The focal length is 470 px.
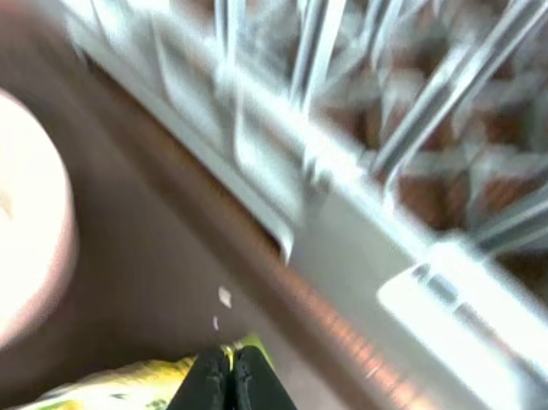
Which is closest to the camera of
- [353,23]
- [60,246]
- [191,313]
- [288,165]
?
[288,165]

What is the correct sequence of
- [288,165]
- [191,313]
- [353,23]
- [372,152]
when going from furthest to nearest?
[353,23]
[372,152]
[191,313]
[288,165]

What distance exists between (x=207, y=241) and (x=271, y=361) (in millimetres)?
64

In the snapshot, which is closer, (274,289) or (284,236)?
(284,236)

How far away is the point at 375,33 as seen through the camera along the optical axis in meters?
0.27

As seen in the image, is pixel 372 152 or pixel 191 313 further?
pixel 372 152

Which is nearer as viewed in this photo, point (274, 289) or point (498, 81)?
point (274, 289)

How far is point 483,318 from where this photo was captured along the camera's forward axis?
0.13 meters

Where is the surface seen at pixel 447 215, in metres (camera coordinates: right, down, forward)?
(0.083, 0.005, 0.237)

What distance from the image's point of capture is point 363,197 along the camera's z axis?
0.458 ft

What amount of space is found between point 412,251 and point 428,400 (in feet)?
0.32

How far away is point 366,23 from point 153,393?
21.9cm

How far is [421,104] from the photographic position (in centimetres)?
25.5

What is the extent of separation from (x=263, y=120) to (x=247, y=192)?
0.168 ft

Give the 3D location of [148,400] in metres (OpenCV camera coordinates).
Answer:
(-0.049, 0.076, 0.177)

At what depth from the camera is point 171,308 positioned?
0.22m

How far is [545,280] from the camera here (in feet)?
0.75

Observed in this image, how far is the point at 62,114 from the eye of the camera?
0.25 m

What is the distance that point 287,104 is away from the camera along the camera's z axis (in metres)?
0.15

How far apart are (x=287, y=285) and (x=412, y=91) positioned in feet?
0.41

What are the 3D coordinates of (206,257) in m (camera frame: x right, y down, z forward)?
(-0.034, 0.026, 0.229)

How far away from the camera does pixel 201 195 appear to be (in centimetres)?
23.8
